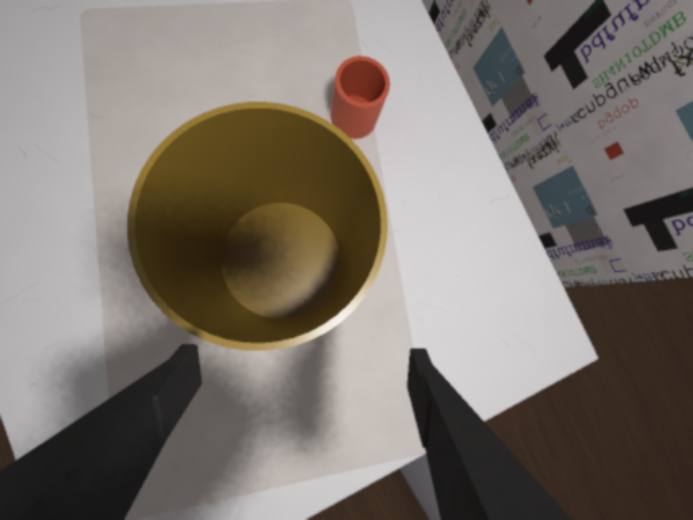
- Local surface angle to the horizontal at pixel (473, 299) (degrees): 0
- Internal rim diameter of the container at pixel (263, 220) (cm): 13
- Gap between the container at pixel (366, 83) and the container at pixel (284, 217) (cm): 8
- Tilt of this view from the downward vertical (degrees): 10
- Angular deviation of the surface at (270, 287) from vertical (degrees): 90
